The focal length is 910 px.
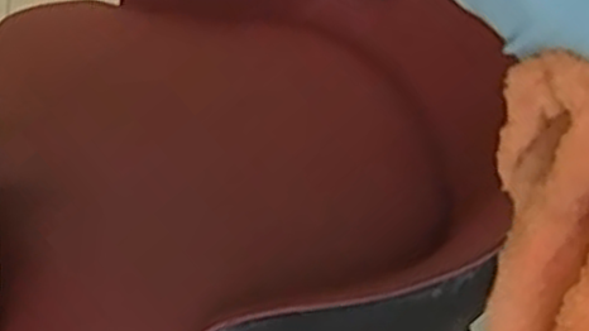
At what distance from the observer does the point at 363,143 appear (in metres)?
0.949

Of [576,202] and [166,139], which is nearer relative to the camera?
[576,202]

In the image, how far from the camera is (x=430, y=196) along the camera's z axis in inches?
35.62

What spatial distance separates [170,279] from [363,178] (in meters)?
0.222

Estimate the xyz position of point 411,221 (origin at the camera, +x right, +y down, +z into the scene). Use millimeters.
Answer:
(115, 55, 905)

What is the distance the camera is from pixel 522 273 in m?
0.350

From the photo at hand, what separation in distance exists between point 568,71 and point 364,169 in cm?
63.3

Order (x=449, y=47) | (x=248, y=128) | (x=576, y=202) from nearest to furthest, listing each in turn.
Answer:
(x=576, y=202) < (x=449, y=47) < (x=248, y=128)

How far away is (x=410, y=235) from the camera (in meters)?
0.899

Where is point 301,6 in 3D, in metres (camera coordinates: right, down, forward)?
(0.007, -0.171, 0.984)

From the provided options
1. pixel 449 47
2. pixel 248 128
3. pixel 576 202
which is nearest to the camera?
pixel 576 202

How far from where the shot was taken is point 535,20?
316 millimetres

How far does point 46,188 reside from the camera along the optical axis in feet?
3.008

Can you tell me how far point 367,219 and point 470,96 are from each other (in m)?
0.161

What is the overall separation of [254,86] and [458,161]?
0.237 meters

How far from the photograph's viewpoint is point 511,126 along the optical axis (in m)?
0.349

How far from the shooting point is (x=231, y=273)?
0.922 meters

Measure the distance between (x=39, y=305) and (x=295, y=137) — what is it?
0.319 meters

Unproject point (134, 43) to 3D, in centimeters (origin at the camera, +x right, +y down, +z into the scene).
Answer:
(-17.8, -13.6, 100.6)

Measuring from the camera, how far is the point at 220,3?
100.7cm

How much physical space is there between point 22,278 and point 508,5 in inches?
24.52

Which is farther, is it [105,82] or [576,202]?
[105,82]
